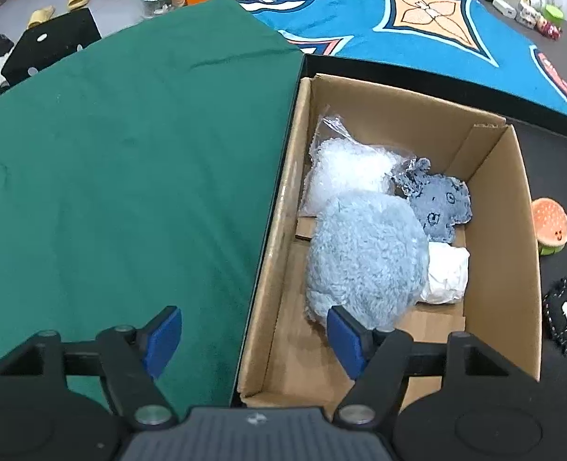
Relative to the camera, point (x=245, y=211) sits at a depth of 29 cm.
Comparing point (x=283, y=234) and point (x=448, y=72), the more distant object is point (x=448, y=72).
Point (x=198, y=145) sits 32 cm from the camera.
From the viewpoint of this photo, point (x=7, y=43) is 113 cm away.
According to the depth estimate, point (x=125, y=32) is 41 cm from the camera.
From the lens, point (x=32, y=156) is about 32 cm away.
